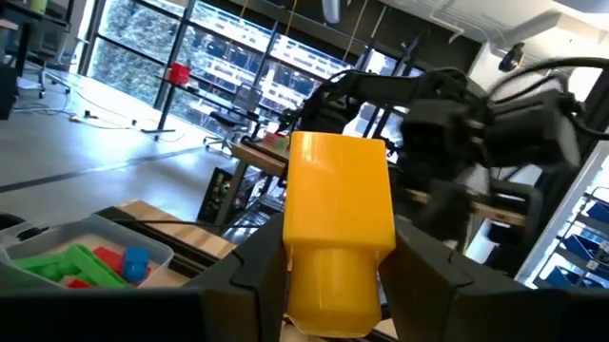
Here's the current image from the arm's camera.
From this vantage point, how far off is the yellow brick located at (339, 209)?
8.7 cm
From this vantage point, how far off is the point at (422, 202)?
29.3 cm
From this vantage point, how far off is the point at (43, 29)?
351.6 cm
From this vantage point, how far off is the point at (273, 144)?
226.3 cm
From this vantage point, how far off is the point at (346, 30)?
441.2 cm
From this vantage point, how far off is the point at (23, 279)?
38.7 cm
